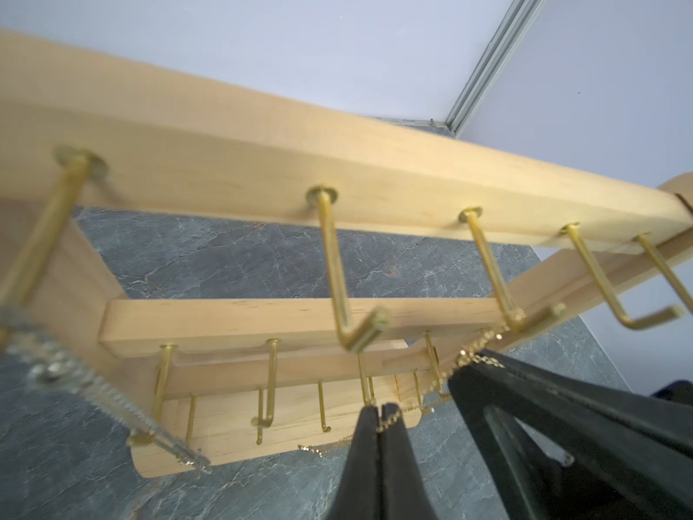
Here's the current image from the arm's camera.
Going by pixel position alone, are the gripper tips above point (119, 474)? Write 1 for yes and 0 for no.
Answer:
1
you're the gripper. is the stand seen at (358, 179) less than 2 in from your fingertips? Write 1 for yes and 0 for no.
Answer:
0
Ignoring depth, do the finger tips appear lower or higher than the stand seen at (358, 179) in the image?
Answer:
lower
